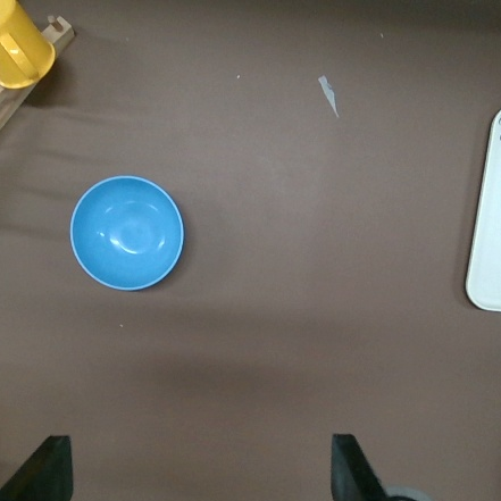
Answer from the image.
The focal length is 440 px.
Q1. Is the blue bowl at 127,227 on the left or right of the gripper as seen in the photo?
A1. left

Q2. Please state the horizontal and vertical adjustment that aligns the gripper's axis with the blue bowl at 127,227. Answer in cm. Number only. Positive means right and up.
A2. -12.0, 9.1

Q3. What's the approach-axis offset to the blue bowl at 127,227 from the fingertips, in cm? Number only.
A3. 39.8

